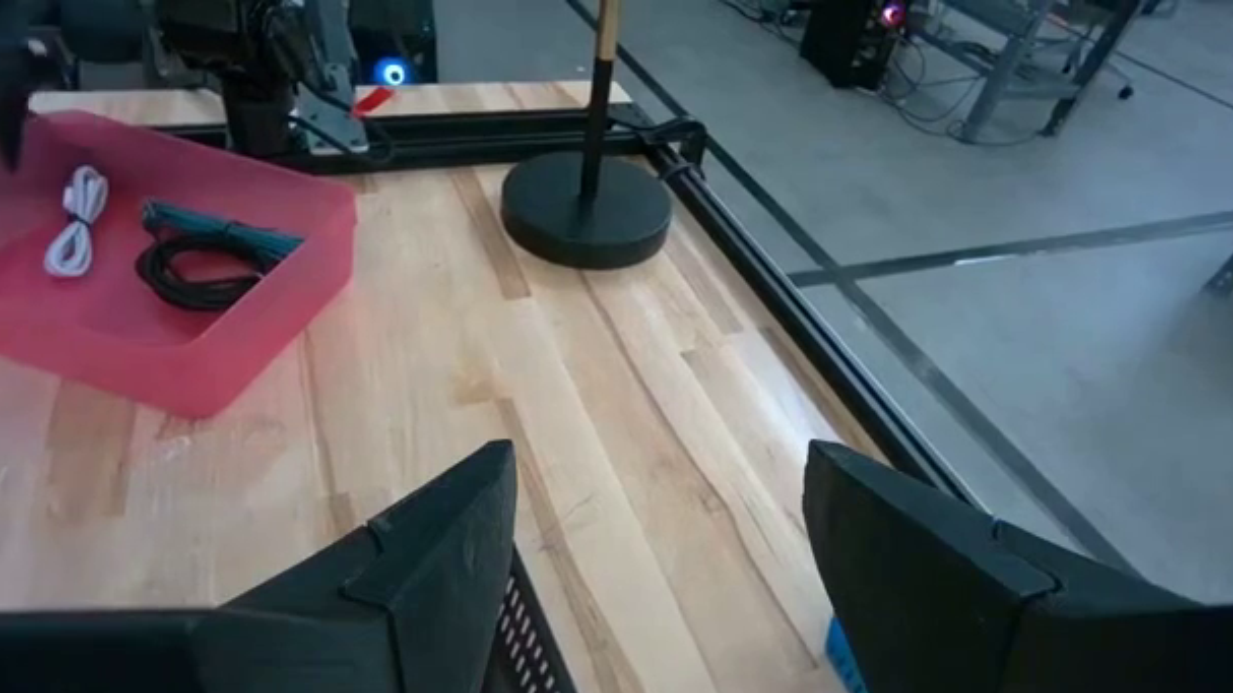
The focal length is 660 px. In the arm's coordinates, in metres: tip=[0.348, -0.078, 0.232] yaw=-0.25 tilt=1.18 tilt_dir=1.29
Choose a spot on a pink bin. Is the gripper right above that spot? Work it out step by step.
Pink bin: at (269, 285)
Spot straight below the gripper: below the image
Gap right in the image ≈ -0.205 m
Gap up in the image ≈ 0.255 m
Image right, in the arm's axes = (cos(yaw), sin(yaw)) = (cos(-0.25), sin(-0.25)) = (0.969, -0.247)
Image up, in the arm's axes = (-sin(yaw), cos(yaw)) = (0.247, 0.969)
Move = gap right * image right + gap up * image up = -0.205 * (0.969, -0.247) + 0.255 * (0.247, 0.969) = (-0.136, 0.298) m
New position = tip + move = (0.348, -0.078) + (-0.136, 0.298) = (0.212, 0.220) m
Length of the move = sqrt((-0.136)^2 + 0.298^2) = 0.328 m
Lined up (within 0.02 m)? 0.328 >= 0.02, so no
